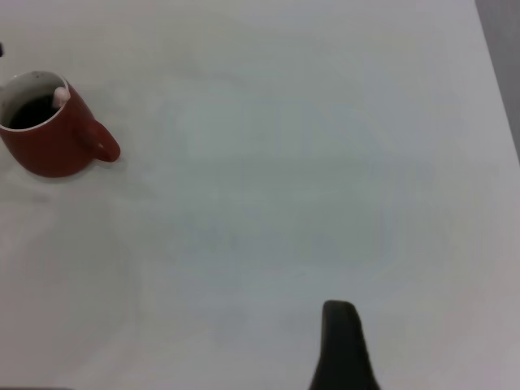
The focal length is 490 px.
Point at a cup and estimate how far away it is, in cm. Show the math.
Position in the image: (49, 150)
Edges: (14, 158), (84, 102)
Size in the image = sqrt((84 - 14)^2 + (158 - 102)^2) = 90 px
Physical size: about 9.8 cm
Depth = focal length * physical size / size in the image = 490 * 9.8 / 90 = 53.4 cm
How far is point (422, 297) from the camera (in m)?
0.490
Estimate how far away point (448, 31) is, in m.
0.669
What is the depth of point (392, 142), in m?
0.582
